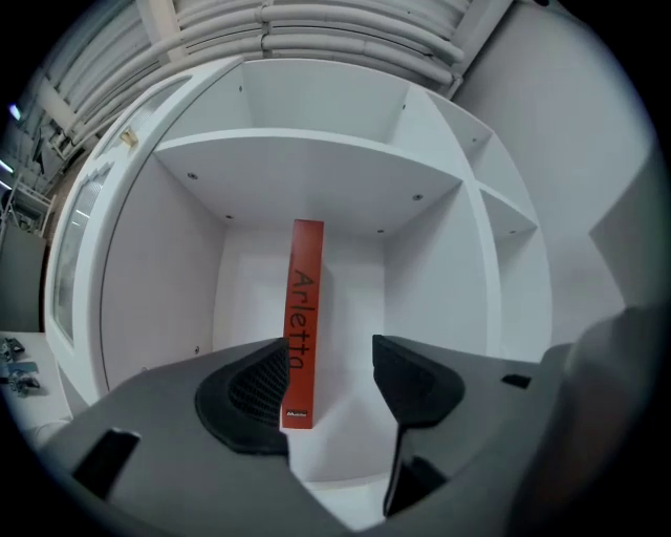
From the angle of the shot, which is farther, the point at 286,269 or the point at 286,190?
the point at 286,269

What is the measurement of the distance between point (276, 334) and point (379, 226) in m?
0.301

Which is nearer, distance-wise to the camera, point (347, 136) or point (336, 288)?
point (347, 136)

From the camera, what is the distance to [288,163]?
0.157 metres

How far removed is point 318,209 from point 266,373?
0.240 meters

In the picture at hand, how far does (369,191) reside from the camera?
0.203m

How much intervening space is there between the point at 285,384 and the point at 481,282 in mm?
200

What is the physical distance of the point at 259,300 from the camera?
30.6 cm

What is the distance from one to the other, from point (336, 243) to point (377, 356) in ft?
0.948

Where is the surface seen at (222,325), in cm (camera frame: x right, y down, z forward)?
(-23.8, 12.8, 28.3)

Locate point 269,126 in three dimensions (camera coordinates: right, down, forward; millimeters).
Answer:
(-183, -392, 340)

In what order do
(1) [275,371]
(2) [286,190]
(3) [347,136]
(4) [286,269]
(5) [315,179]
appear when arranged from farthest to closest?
(4) [286,269]
(2) [286,190]
(5) [315,179]
(3) [347,136]
(1) [275,371]

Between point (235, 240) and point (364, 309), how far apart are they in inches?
12.88

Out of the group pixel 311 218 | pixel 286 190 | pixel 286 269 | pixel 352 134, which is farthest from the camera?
pixel 352 134

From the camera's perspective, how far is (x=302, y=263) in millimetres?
168

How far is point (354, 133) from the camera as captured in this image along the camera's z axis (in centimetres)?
37.4

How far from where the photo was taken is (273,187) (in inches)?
7.84

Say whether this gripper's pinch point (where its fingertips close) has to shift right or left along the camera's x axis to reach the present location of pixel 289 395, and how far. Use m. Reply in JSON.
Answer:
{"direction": "left", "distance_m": 0.056}

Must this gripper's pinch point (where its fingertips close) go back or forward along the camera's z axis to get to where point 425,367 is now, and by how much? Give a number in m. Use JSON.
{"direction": "back", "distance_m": 0.064}

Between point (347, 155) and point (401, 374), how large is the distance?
0.188 meters

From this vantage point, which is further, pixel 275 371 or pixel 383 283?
pixel 383 283

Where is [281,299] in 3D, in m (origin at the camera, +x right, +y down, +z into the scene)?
(-0.111, 0.070, 0.314)

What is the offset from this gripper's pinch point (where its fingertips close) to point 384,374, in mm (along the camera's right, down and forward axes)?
(20, 8, -33)

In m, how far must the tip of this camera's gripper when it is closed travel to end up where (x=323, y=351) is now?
0.237

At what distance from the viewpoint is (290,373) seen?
0.472 ft

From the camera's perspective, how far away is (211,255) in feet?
0.896

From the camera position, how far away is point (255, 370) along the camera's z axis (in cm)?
6.1
